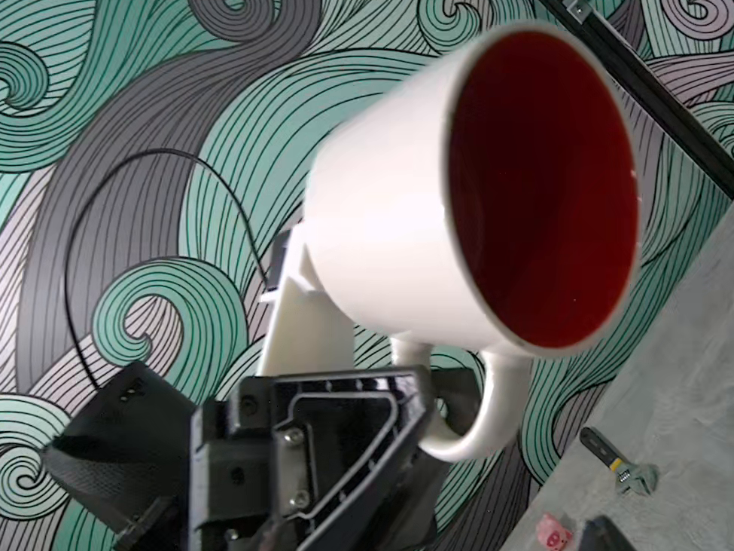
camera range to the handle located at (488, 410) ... 13.8 centimetres
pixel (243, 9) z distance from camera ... 69.5 centimetres
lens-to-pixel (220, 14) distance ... 69.3 centimetres
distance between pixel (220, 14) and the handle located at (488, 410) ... 69.8 centimetres
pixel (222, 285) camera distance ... 70.4 centimetres
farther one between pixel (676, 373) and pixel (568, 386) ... Pixel (568, 386)
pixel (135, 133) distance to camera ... 69.0 centimetres
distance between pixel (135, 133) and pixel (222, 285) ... 21.2 centimetres
